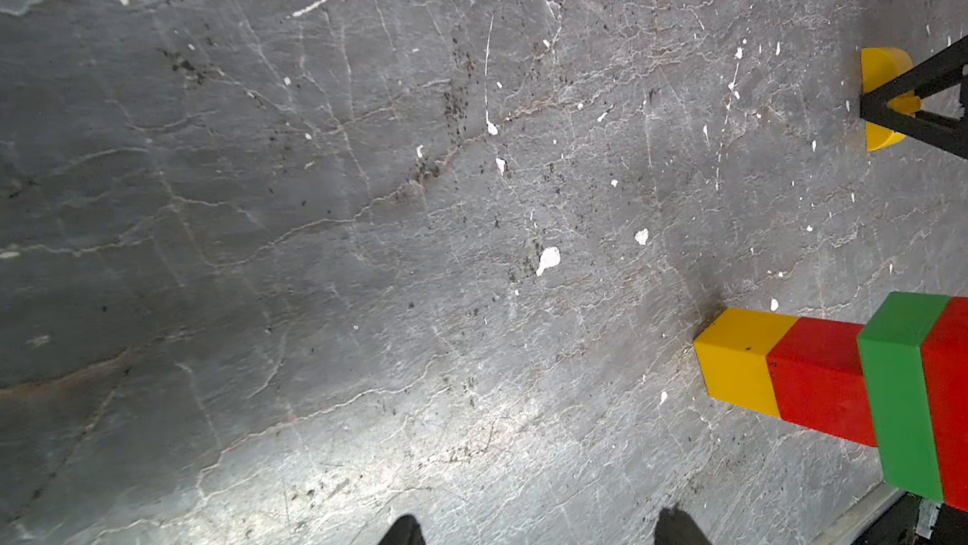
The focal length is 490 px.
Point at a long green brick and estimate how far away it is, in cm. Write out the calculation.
Pixel: (895, 332)
Endpoints: (898, 487), (905, 292)
Apparent span = √((905 - 898)² + (487 - 292)²) = 195 px
Real span ≈ 7.0 cm
Depth = focal length × real span / apparent span = 490 × 7.0 / 195 = 17.6 cm
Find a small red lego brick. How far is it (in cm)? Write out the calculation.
Pixel: (813, 361)
Endpoints: (774, 389), (864, 379)
Apparent span = √((864 - 774)² + (389 - 379)²) = 91 px
Real span ≈ 3.5 cm
Depth = focal length × real span / apparent span = 490 × 3.5 / 91 = 18.8 cm
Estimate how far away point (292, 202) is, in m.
0.139
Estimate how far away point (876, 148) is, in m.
0.341
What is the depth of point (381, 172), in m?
0.152
